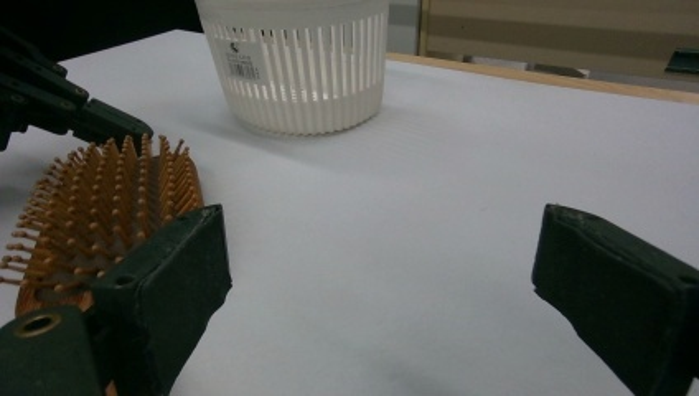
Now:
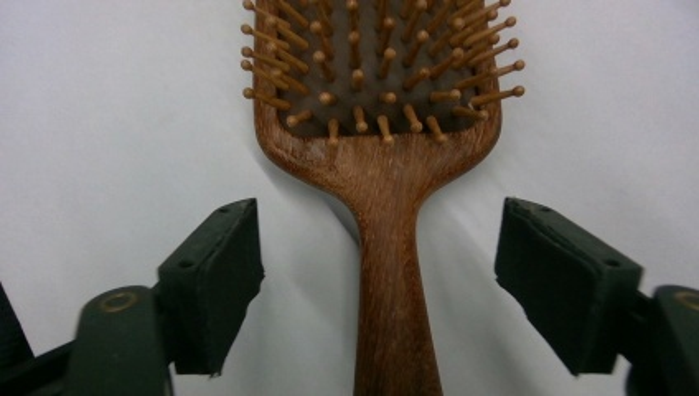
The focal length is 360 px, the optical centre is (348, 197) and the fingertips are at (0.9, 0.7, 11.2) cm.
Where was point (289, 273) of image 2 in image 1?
out of view
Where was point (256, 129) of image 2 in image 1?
[16, 306]
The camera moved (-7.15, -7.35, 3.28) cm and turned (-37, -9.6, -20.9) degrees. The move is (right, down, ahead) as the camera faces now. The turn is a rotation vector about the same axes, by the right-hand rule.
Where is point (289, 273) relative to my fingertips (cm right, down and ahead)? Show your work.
Same point in image 1: out of view, so can't triangulate
Depth by eye: about 11.8 cm
Right of the camera = (x - centre x) * depth / focal length = (289 - 348) * 11.8 / 360 = -1.9 cm
Down from the camera = (y - centre y) * depth / focal length = (273 - 197) * 11.8 / 360 = 2.5 cm
From the fingertips = (right, down, depth) - fingertips = (-1.9, 2.5, 11.8) - (0.9, 0.7, 11.2) = (-2.8, 1.8, 0.6) cm
Between the fingers? no
